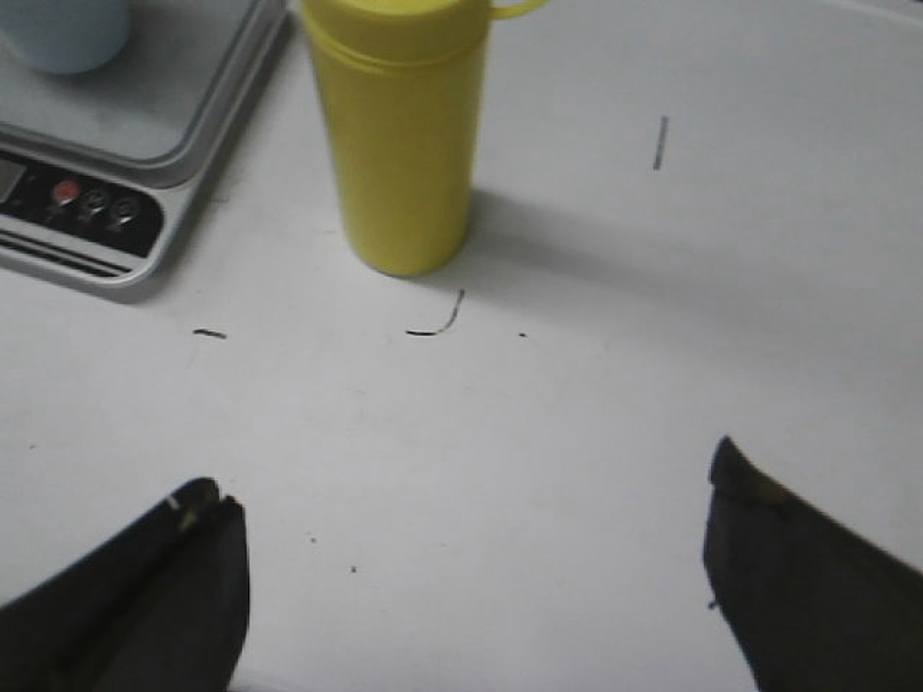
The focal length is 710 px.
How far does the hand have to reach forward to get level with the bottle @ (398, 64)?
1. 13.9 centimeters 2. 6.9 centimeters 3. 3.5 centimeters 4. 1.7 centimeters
1
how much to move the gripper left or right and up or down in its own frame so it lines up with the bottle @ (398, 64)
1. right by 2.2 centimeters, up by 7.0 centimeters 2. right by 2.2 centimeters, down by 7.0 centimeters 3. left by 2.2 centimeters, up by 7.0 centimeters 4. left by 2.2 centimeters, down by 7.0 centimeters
3
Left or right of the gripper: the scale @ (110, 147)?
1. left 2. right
1
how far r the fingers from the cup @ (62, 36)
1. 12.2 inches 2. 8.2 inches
1
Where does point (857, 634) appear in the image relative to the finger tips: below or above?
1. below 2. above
1
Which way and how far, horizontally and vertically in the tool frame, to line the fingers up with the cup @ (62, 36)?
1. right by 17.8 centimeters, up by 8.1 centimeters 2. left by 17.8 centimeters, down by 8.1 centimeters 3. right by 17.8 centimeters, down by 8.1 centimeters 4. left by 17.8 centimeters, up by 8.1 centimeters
4
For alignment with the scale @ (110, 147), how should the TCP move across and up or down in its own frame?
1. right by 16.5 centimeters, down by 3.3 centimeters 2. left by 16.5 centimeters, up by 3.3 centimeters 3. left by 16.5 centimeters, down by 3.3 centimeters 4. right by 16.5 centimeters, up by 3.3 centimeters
2
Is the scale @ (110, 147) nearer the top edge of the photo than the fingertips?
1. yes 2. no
1
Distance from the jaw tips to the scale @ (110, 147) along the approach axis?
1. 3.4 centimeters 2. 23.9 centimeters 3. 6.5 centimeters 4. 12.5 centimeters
2
